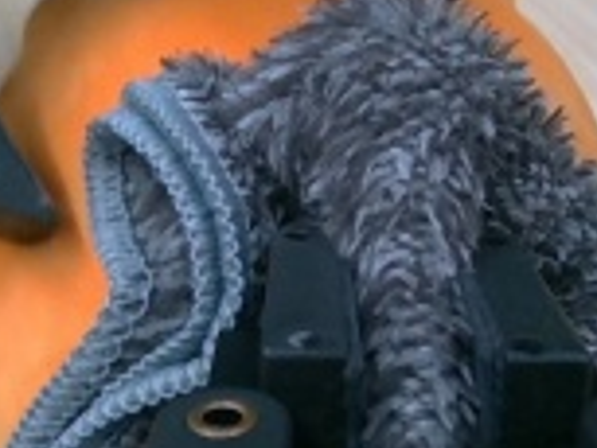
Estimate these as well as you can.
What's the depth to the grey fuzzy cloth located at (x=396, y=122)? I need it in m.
About 0.108m.
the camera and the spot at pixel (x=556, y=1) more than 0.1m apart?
yep
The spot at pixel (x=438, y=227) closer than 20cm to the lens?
yep
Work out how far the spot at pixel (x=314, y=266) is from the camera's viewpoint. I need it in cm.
Looks like 9.1cm.
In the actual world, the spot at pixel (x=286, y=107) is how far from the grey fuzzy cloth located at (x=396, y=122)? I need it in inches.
~0.7in
